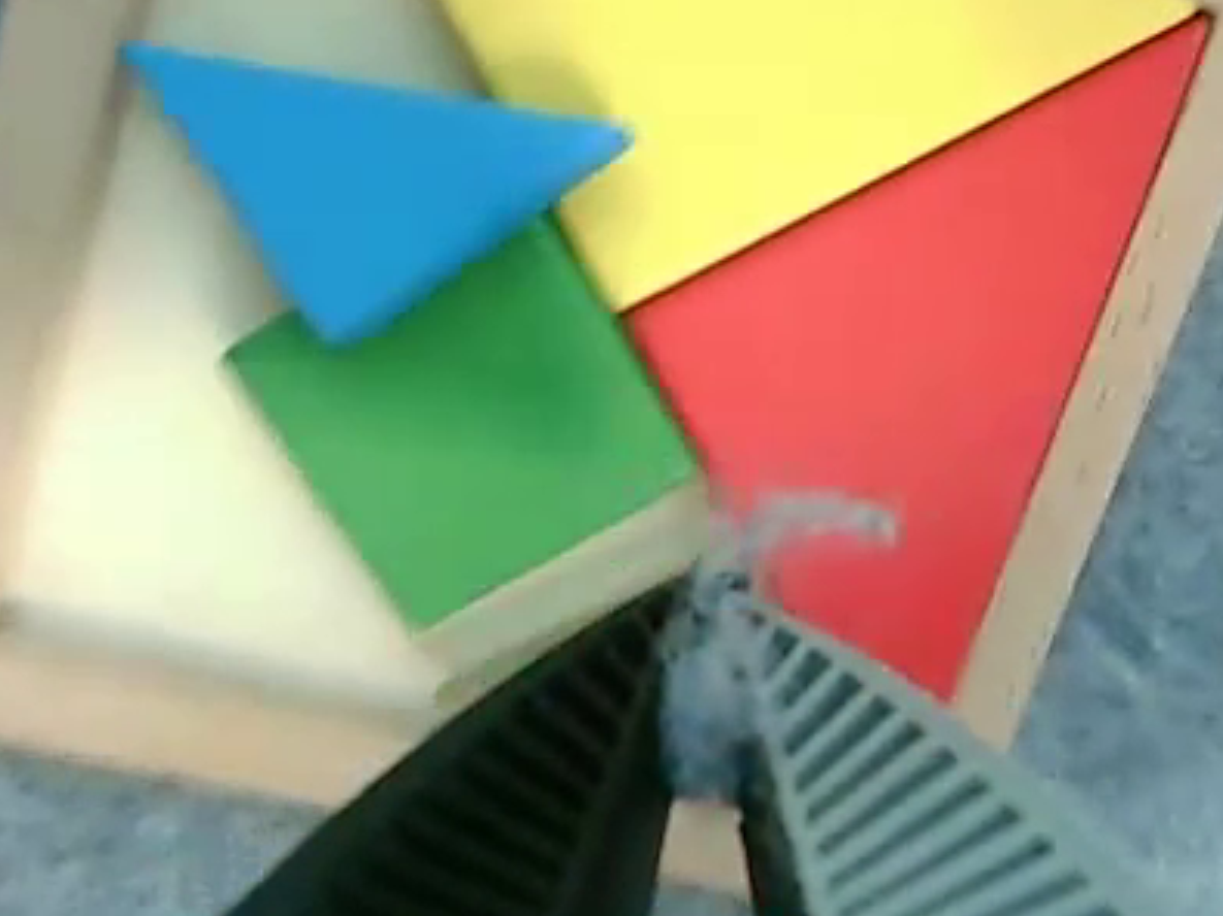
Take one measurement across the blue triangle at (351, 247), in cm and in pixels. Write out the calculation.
True size ≈ 2.5 cm
Endpoints: (336, 340), (380, 81)
Size in the image = √((380 - 336)² + (340 - 81)²) = 263 px
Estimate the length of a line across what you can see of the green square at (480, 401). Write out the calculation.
True size ≈ 3.6 cm
Endpoints: (313, 497), (616, 324)
Size in the image = √((616 - 313)² + (497 - 324)²) = 349 px
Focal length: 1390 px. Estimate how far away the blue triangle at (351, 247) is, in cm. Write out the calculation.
Distance from the camera = focal length × true size / size in the image = 1390 × 2.5 / 263 = 13.2 cm
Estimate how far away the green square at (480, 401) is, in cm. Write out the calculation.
Distance from the camera = focal length × true size / size in the image = 1390 × 3.6 / 349 = 14.3 cm
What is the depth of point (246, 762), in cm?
15.1
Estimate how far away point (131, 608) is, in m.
0.150
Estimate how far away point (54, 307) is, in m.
0.136
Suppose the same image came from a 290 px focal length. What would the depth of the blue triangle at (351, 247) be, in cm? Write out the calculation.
Distance from the camera = focal length × true size / size in the image = 290 × 2.5 / 263 = 2.8 cm
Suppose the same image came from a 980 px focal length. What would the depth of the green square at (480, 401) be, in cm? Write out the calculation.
Distance from the camera = focal length × true size / size in the image = 980 × 3.6 / 349 = 10.1 cm
